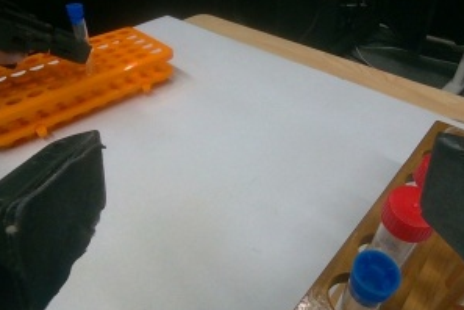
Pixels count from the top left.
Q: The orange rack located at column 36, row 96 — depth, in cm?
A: 37.8 cm
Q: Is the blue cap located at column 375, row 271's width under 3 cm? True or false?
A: true
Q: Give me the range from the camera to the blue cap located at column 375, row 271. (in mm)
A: 123 mm
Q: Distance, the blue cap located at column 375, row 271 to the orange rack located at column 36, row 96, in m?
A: 0.380 m
